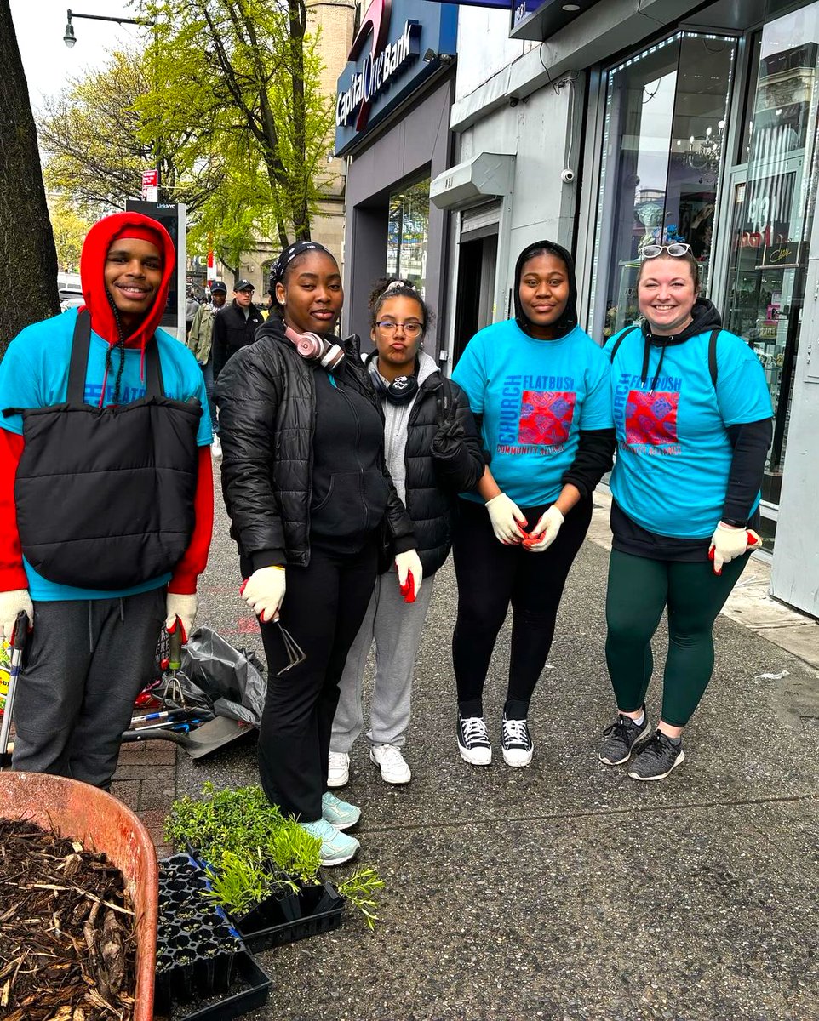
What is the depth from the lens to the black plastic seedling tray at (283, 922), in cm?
256.4
